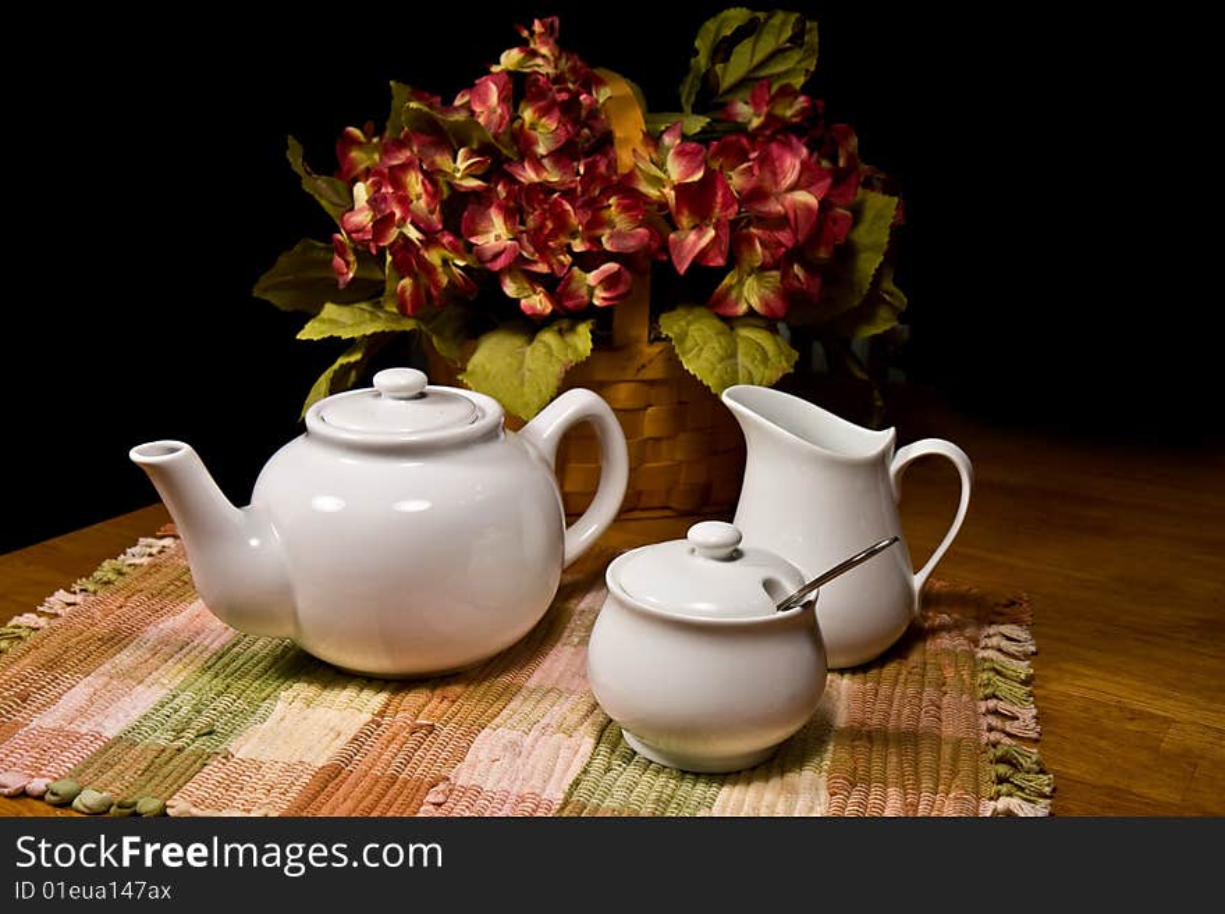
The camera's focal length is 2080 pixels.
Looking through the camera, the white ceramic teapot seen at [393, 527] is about 905 millimeters away.
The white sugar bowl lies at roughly 844 millimeters from the camera.
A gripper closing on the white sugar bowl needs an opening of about 97 millimeters.
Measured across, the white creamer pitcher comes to 101 millimeters.
